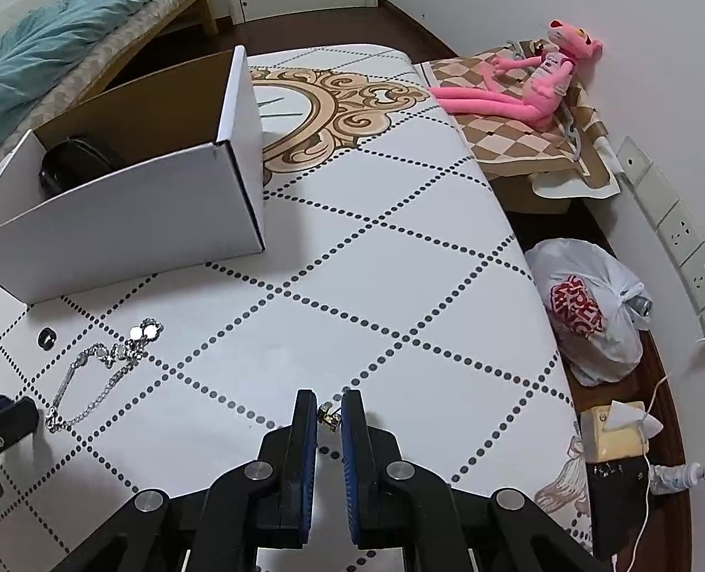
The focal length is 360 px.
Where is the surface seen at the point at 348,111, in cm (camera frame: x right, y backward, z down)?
(-0.1, -25.3, -13.6)

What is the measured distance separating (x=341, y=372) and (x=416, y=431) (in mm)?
40

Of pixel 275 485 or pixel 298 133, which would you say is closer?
pixel 275 485

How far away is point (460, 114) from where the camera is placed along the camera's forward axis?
65.9 cm

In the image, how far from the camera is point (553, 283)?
0.539 metres

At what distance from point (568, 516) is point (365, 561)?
8.9 centimetres

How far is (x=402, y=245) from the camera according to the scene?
0.181 metres

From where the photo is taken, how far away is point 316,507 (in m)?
0.116

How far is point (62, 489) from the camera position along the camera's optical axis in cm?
11.0

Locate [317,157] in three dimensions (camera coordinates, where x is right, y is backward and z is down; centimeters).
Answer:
(-2.2, -22.1, -8.4)

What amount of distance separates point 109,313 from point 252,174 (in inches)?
4.32

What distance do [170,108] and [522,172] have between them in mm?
562

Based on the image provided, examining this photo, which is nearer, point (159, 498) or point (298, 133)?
point (159, 498)

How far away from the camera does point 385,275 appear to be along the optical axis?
0.172 meters

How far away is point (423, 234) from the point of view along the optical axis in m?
0.185

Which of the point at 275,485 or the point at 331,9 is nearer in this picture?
the point at 275,485

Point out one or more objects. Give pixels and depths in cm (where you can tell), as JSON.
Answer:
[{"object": "box", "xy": [129, 224], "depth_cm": 14.1}, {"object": "plastic bag", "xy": [591, 316], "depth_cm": 45.4}, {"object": "bracelet", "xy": [106, 374]}, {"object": "table", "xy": [389, 287], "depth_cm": 16.8}, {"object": "small gold earring", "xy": [328, 415], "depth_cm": 13.7}, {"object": "pink plush toy", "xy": [545, 96], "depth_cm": 51.3}]

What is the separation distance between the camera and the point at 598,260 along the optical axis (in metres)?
0.539
